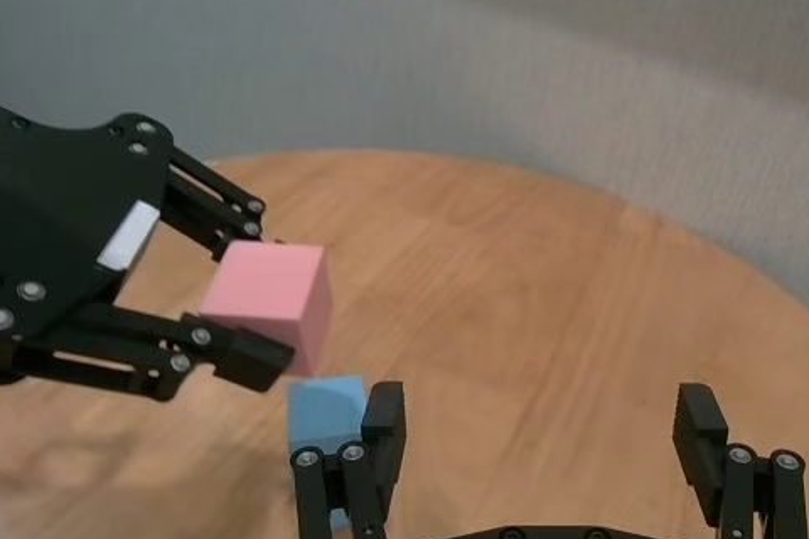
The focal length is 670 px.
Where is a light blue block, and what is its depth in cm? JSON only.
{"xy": [326, 408], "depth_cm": 25.6}
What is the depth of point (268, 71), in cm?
76.4
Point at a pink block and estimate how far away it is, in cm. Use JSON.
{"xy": [270, 290], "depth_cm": 19.8}
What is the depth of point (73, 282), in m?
0.169
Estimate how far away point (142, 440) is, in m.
0.303
